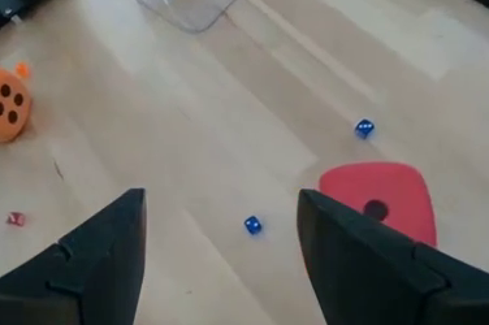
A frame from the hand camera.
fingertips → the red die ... 26 cm
